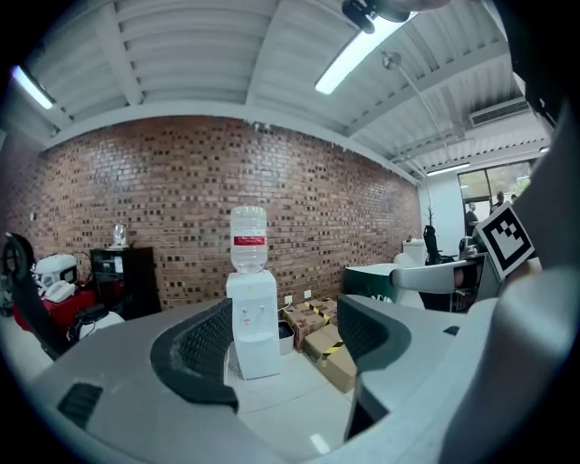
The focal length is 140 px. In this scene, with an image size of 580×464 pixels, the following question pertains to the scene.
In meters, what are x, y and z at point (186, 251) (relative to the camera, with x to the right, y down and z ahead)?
(-0.906, 0.179, 1.038)

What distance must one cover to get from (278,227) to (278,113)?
149.9cm

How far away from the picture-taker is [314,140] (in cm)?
167.9

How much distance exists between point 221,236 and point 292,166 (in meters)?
1.085

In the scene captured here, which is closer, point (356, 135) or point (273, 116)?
point (273, 116)

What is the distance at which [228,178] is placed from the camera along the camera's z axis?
1.211 m

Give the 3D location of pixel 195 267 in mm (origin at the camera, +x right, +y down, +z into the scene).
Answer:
(-838, 328, 1066)

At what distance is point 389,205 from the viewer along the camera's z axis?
2.422m

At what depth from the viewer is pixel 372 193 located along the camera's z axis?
2.156 m

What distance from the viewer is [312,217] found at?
1.592 m

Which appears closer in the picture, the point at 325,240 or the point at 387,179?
the point at 325,240

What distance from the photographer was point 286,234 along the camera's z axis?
4.761 feet

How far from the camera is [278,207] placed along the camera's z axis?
4.664 ft

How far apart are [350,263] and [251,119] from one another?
227.6 cm

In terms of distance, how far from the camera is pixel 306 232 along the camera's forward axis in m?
1.553

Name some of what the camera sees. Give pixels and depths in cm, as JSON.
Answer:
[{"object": "dispenser", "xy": [255, 328], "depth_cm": 76.1}]

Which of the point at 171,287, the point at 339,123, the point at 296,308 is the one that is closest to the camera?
the point at 171,287

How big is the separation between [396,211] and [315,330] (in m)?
2.927
